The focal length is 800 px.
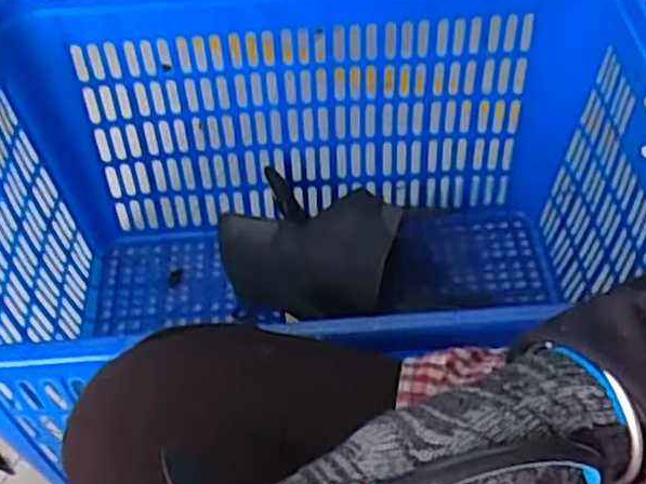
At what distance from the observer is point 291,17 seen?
940 millimetres

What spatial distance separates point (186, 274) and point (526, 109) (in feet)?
1.664

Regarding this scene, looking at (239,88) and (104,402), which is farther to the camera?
(239,88)

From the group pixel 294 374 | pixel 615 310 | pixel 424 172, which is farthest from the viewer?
pixel 424 172

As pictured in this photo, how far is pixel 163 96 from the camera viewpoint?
1009mm

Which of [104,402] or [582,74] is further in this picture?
[582,74]

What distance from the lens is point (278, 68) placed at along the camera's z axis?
39.19 inches

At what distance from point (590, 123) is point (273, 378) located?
2.100 ft

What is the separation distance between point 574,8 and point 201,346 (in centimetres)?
66.1

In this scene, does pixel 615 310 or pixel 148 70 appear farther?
pixel 148 70

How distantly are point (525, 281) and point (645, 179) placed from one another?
0.291 metres

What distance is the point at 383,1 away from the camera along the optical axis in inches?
36.69

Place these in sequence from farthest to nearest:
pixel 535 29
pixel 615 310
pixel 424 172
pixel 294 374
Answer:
pixel 424 172 → pixel 535 29 → pixel 294 374 → pixel 615 310

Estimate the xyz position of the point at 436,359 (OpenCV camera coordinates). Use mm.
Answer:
(68, 70, 480)

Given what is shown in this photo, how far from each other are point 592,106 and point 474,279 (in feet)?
0.899

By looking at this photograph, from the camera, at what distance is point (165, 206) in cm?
112.9

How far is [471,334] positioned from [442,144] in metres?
0.550

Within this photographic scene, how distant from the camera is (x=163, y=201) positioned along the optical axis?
1.121m

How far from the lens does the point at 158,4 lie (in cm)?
91.9

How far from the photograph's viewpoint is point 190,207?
3.714ft

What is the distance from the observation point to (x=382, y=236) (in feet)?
3.114

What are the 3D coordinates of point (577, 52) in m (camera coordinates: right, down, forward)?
(0.309, -0.231, 0.977)

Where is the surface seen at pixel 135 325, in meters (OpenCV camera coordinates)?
(-0.247, 0.111, 1.050)
